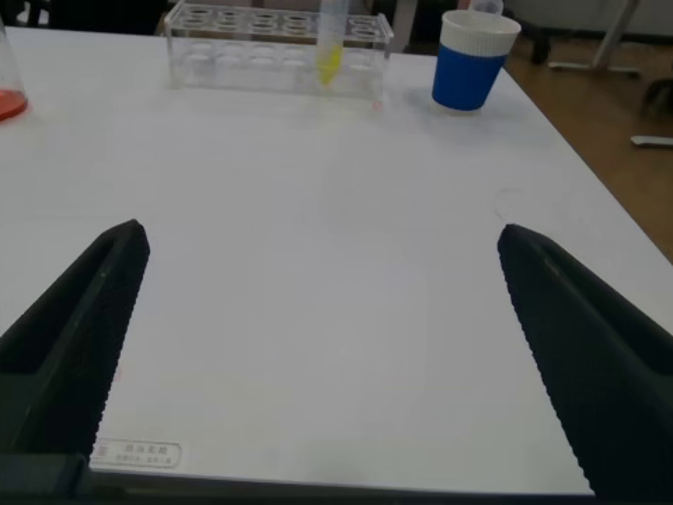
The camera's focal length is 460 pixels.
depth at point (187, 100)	47.9 cm
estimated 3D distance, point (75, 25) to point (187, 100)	74.7 cm
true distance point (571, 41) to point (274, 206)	366.4 cm
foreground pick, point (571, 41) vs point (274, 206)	point (274, 206)
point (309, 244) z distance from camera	33.3 cm
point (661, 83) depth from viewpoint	272.3 cm
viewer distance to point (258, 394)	24.0 cm
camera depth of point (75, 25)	97.7 cm
